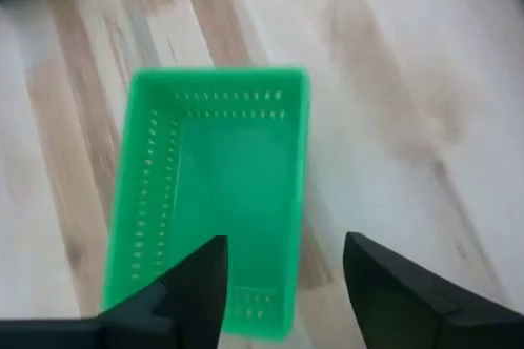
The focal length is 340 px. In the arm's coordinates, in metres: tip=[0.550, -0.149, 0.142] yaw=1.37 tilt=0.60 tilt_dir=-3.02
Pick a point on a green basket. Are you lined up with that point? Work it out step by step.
Green basket: at (213, 179)
Spot straight below the gripper: (301, 253)
Error right in the picture ≈ -0.071 m
Error up in the picture ≈ 0.057 m
Picture right, in the arm's axes = (cos(yaw), sin(yaw)) = (cos(1.37), sin(1.37)) = (0.199, 0.980)
Picture up, in the arm's axes = (-sin(yaw), cos(yaw)) = (-0.980, 0.199)
Move = error right × picture right + error up × picture up = -0.071 × (0.199, 0.980) + 0.057 × (-0.980, 0.199) = (-0.070, -0.058) m
New position = tip + move = (0.550, -0.149) + (-0.070, -0.058) = (0.480, -0.207) m
Distance to move = √((-0.070)² + (-0.058)²) = 0.091 m
Lined up (within 0.02 m)? 0.091 ≥ 0.02, so no
